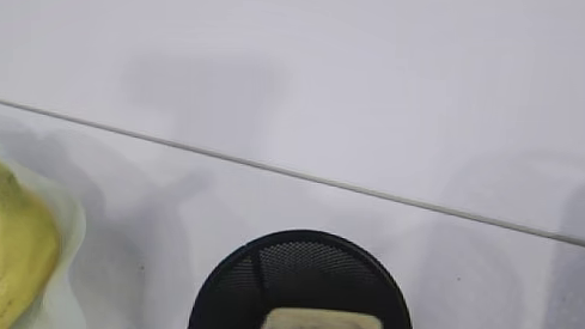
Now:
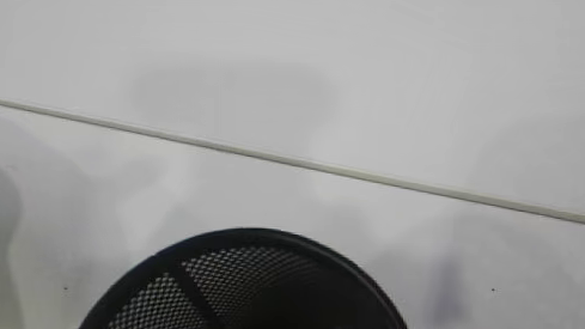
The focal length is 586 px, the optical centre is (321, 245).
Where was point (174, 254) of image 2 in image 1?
[256, 244]
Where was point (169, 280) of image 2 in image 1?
[248, 261]
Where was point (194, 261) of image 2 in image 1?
[266, 250]
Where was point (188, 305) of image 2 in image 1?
[253, 279]
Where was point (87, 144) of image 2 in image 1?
[154, 158]
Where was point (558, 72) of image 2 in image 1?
[514, 116]
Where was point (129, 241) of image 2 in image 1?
[188, 233]
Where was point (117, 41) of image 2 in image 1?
[175, 76]
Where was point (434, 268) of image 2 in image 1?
[416, 262]
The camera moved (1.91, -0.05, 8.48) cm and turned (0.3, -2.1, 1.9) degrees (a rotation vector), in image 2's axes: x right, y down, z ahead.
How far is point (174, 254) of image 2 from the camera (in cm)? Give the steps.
Same point in image 1: (256, 244)
Lens distortion: small
Corrected for the turn = (256, 244) rotated by (-0.3, 2.1, -1.9) degrees = (278, 249)
Parallax in x = 278 − 174 = 104 px
Pixels from centre = 278 − 321 = -43 px
Depth = (focal length × move right − pixels from centre × move ahead) / parallax = (586 × 1.91 − (-43) × 8.48) / 104 = (1119.26 − (-364.64)) / 104 = 1483.9 / 104 = 14.3 cm
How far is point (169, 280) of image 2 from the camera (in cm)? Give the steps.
Same point in image 1: (248, 261)
Lens distortion: small
Corrected for the turn = (248, 261) rotated by (-0.3, 2.1, -1.9) degrees = (270, 266)
Parallax in x = 270 − 169 = 101 px
Pixels from centre = 270 − 321 = -51 px
Depth = (focal length × move right − pixels from centre × move ahead) / parallax = (586 × 1.91 − (-51) × 8.48) / 101 = (1119.26 − (-432.48)) / 101 = 1551.74 / 101 = 15.4 cm
